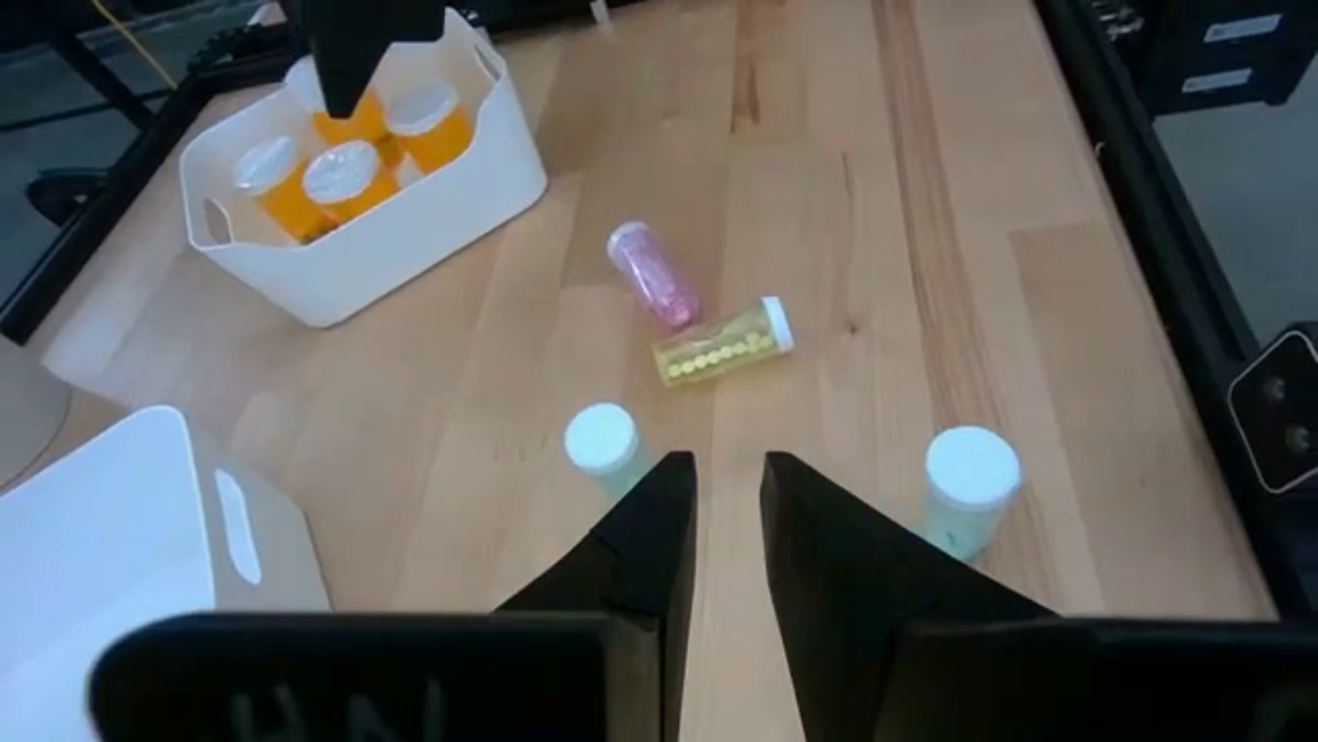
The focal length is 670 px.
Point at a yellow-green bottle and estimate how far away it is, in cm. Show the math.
Position in the image: (721, 351)
Edges: (655, 366), (788, 320)
Apparent span = sqrt((788 - 655)**2 + (366 - 320)**2) = 141 px
True span ~ 6.6 cm
Distance = focal length * true span / apparent span = 670 * 6.6 / 141 = 31.4 cm
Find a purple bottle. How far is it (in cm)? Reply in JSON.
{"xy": [649, 273], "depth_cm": 34.3}
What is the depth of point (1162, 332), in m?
0.278
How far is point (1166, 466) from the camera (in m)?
0.247
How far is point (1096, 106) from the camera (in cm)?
35.4
